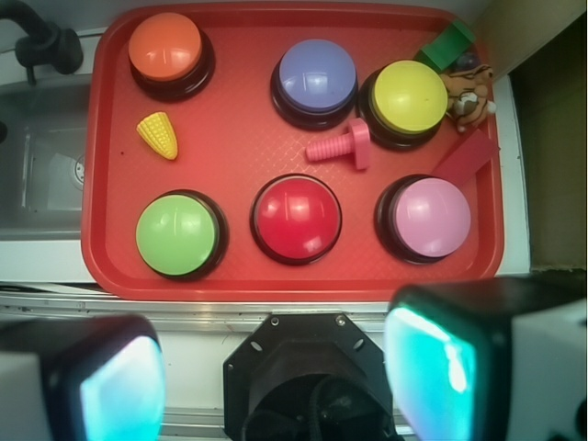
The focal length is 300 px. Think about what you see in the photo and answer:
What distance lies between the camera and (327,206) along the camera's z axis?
0.892 ft

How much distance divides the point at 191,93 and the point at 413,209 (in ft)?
0.793

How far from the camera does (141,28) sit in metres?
0.273

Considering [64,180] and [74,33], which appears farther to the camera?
[64,180]

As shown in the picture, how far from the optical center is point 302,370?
20.8 cm

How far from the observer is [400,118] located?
269 millimetres

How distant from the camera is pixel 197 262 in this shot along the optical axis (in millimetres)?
262

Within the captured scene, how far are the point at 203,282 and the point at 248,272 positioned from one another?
0.044 metres

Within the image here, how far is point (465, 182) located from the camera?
0.293 metres

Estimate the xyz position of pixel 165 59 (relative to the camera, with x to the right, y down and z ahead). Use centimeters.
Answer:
(-10.4, -15.2, 27.0)

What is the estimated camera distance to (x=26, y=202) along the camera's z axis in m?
0.345

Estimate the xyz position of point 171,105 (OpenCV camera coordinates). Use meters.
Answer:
(-0.110, -0.122, 0.303)

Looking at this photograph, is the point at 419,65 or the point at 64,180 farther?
the point at 64,180

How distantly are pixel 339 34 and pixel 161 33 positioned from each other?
0.179 meters

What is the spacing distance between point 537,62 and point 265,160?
31.4cm

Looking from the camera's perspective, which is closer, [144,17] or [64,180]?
[144,17]

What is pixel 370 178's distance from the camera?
299mm

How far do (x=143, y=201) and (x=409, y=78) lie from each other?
278 millimetres

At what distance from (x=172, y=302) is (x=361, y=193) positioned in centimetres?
21.2

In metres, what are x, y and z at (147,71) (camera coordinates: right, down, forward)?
(-0.122, -0.143, 0.272)

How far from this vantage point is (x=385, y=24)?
307mm
